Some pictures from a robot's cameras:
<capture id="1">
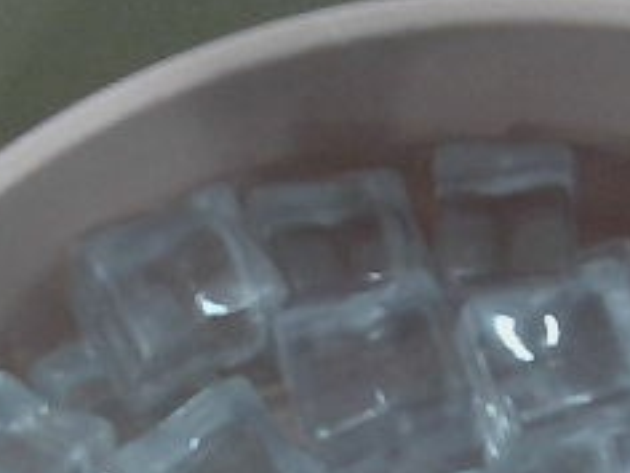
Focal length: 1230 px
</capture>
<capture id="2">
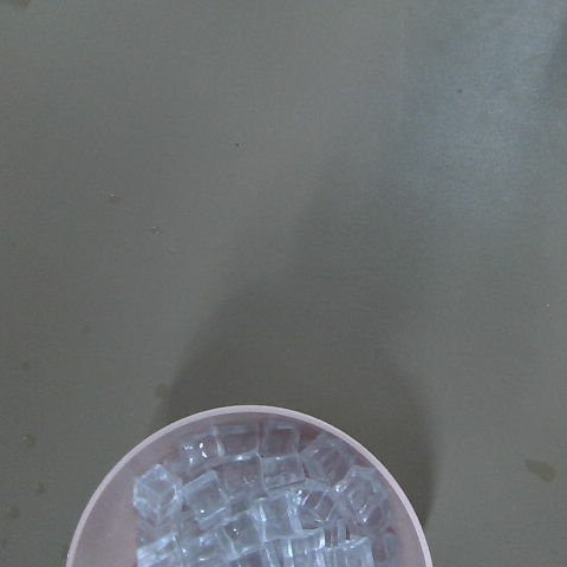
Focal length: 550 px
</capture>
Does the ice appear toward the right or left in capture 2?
left

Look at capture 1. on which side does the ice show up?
right

